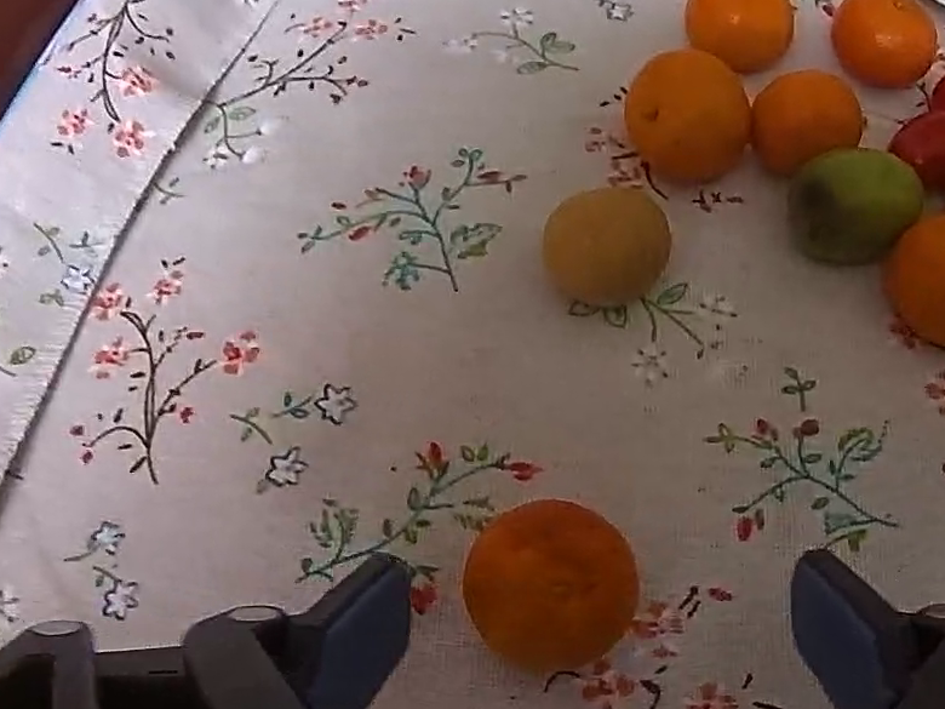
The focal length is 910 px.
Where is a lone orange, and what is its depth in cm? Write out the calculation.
Location: (551, 583)
Edge pixels: (469, 618), (634, 554)
Size in the image = √((634 - 469)² + (618 - 554)²) = 177 px
Real size ≈ 3.2 cm
Depth = focal length · real size / size in the image = 910 · 3.2 / 177 = 16.5 cm
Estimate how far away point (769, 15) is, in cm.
24.9
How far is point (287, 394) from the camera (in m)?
0.20
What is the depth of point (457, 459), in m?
0.19
